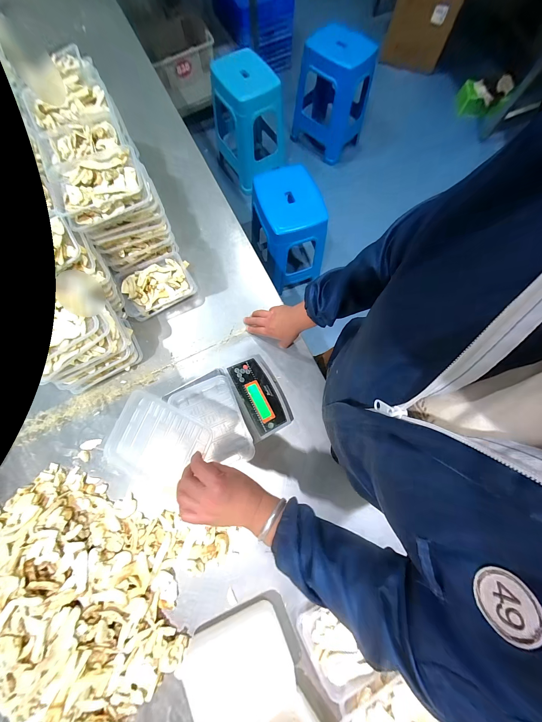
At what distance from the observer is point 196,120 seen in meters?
1.796

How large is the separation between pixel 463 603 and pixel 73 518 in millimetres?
699

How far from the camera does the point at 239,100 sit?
129.9cm

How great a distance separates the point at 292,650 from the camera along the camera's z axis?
1.682ft

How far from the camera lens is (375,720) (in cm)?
43.6

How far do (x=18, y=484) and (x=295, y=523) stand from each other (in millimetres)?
685

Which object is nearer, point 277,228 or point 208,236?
point 208,236

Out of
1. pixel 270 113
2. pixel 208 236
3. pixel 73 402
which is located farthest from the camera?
pixel 270 113

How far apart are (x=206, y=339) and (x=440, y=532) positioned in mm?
606

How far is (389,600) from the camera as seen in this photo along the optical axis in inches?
10.24

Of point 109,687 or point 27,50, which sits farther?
point 27,50

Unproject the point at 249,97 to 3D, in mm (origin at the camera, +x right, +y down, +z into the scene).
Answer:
(-113, -1367, 1287)

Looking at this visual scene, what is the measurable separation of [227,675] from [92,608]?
0.293 meters

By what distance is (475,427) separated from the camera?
0.497 feet

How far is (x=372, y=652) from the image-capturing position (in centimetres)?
24.9

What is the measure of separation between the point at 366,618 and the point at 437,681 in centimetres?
6.5

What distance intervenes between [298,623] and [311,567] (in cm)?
34.1

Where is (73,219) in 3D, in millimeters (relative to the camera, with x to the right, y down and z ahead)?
(-413, -295, 518)

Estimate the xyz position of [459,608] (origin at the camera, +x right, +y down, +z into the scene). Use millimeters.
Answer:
(117, 153, 153)

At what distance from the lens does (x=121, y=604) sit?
0.481m

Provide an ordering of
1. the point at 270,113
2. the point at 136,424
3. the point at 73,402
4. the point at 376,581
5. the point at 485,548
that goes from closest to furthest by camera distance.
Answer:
the point at 485,548
the point at 376,581
the point at 136,424
the point at 73,402
the point at 270,113

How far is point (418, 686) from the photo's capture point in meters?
0.219

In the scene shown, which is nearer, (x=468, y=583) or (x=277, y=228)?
(x=468, y=583)
